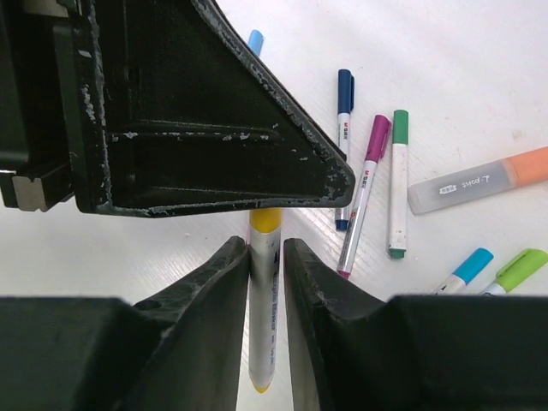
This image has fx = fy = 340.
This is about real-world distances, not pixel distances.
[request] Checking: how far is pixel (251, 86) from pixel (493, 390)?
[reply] Measured point to point, pixel (251, 86) and pixel (493, 390) are 8.9 centimetres apart.
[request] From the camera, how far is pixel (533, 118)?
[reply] In camera coordinates, pixel (533, 118) has a depth of 27.3 centimetres.
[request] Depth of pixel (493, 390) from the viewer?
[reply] From where the picture was taken, pixel (493, 390) is about 2.9 centimetres away.
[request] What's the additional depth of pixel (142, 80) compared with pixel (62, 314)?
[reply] The camera's distance to pixel (142, 80) is greater than its distance to pixel (62, 314) by 6.0 centimetres.
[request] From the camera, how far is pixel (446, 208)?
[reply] The z-distance from the camera to pixel (446, 208) is 26.7 centimetres.
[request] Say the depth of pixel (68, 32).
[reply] The distance from the camera to pixel (68, 32) comes out to 7.6 centimetres.
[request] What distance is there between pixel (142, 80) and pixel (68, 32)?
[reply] distance from pixel (142, 80) to pixel (68, 32) is roughly 2.0 centimetres
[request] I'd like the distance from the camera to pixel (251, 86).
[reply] From where the picture was taken, pixel (251, 86) is about 9.7 centimetres away.
